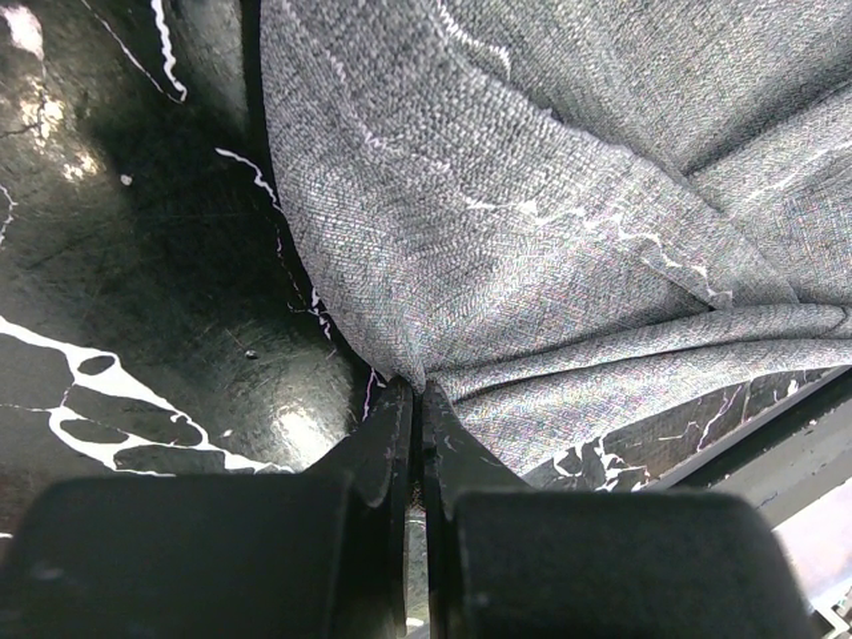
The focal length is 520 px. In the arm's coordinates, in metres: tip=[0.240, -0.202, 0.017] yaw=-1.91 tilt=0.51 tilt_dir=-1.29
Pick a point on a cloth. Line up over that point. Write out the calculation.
Cloth: pixel (573, 212)
Spot straight below the gripper: (411, 376)
Error right in the picture ≈ 0.045 m
Error up in the picture ≈ 0.048 m
Picture right, in the arm's axes = (cos(yaw), sin(yaw)) = (cos(-1.91), sin(-1.91)) = (-0.333, -0.943)
Picture up, in the arm's axes = (-sin(yaw), cos(yaw)) = (0.943, -0.333)
Move = error right × picture right + error up × picture up = 0.045 × (-0.333, -0.943) + 0.048 × (0.943, -0.333) = (0.030, -0.058) m
New position = tip + move = (0.240, -0.202) + (0.030, -0.058) = (0.270, -0.260) m
Length of the move = √(0.030² + (-0.058)²) = 0.065 m
Lined up before the move (within 0.02 m)? 0.065 ≥ 0.02, so no
